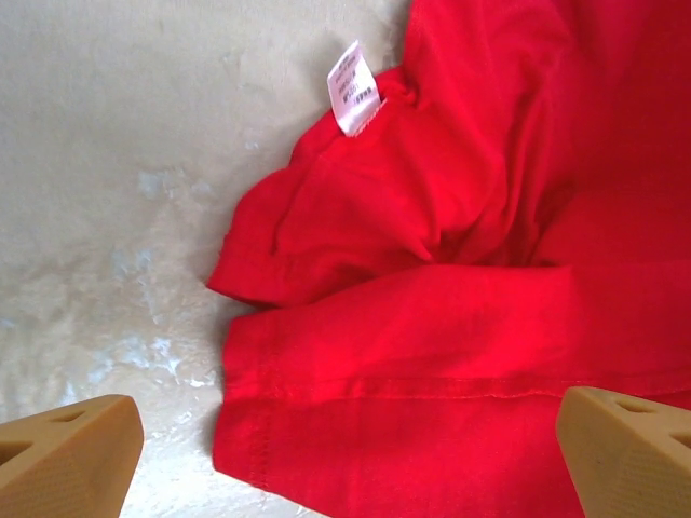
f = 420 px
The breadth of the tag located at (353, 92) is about 2.2 centimeters.
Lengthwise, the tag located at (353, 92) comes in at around 3.2 centimeters.
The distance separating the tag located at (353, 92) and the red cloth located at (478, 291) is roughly 10.8 centimeters.
